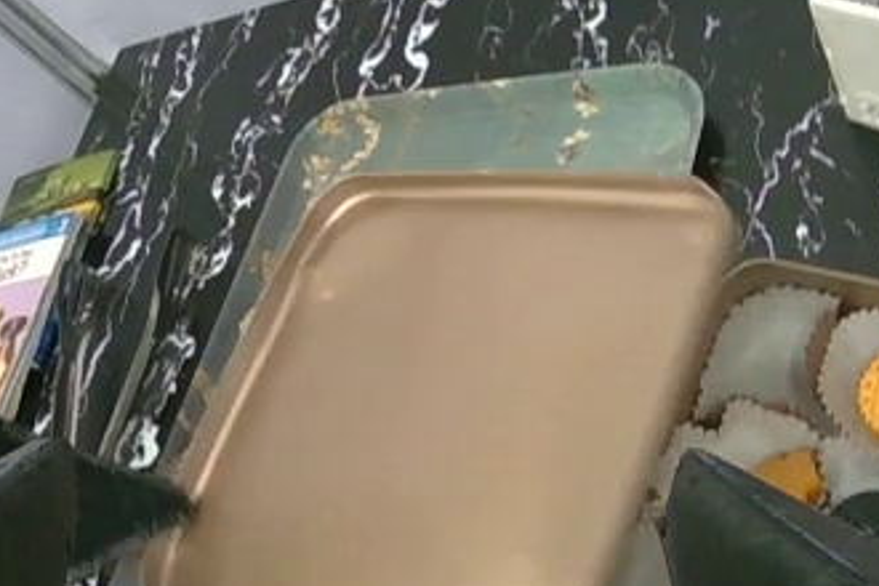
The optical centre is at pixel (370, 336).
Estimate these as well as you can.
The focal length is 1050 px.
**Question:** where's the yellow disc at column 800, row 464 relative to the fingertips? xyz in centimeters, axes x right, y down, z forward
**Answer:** (18.4, 3.5, 29.2)

